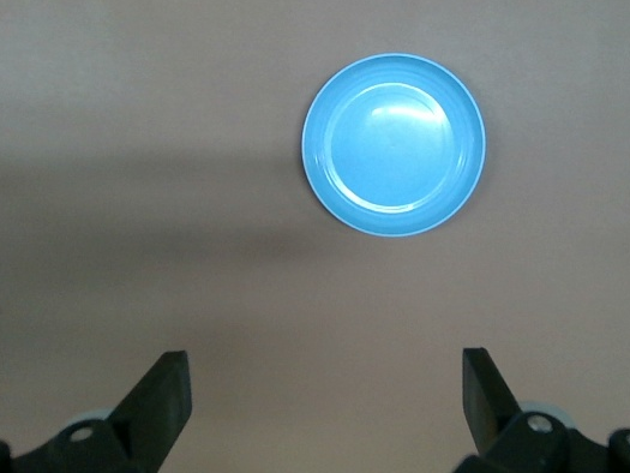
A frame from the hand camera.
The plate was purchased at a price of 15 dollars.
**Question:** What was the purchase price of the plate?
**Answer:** The plate was purchased for 15 dollars.

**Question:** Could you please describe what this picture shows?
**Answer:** The picture shows a round blue plate on a plain beige-grey surface, with two black gripper fingers at the lower edge.

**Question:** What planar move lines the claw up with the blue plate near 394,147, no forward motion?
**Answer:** 0.054 meters to the right and 0.062 meters up to line up with the blue plate near 394,147.

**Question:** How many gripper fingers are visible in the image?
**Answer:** Two gripper fingers are visible.

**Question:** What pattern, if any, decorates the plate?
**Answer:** None; it is plain

